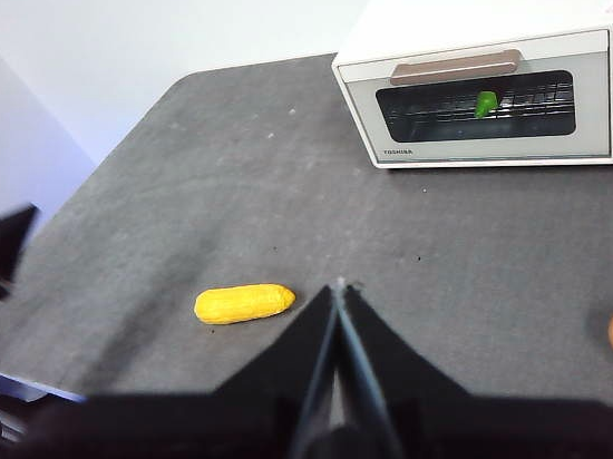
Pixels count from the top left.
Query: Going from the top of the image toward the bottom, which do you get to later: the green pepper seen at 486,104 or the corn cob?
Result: The corn cob.
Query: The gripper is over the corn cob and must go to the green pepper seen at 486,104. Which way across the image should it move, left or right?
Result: Right.
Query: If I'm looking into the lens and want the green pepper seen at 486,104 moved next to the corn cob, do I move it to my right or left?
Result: Right.
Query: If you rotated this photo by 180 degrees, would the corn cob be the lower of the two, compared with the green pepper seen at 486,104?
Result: No.
